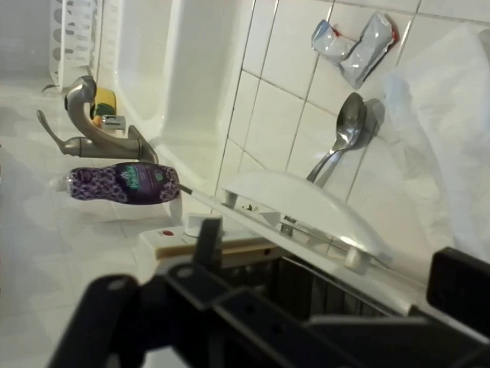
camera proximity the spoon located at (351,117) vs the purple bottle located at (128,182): the spoon
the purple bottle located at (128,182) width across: 8 centimetres
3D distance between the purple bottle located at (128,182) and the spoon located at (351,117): 52 centimetres
